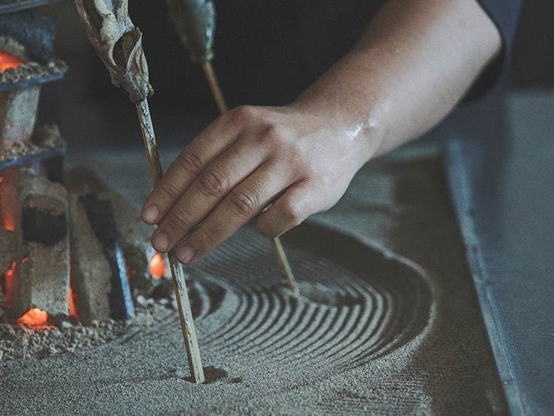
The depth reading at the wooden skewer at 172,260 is 1.27 m.
